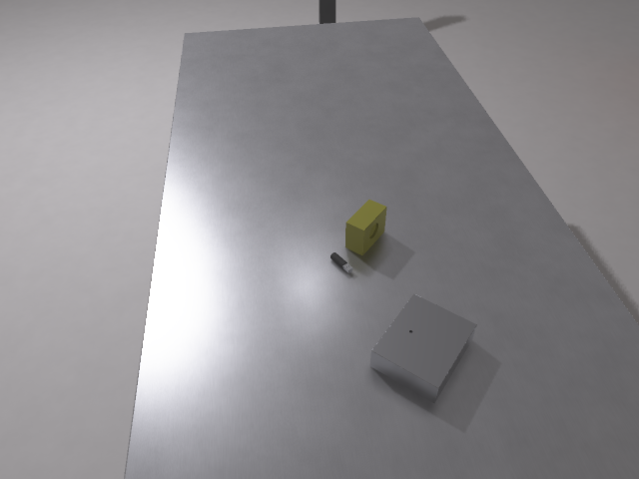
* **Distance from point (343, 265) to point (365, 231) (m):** 0.057 meters
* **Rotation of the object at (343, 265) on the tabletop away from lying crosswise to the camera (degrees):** 52 degrees
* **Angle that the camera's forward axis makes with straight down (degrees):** 46 degrees
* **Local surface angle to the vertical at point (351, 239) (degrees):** 0 degrees
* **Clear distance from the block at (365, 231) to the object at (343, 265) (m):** 0.023 meters
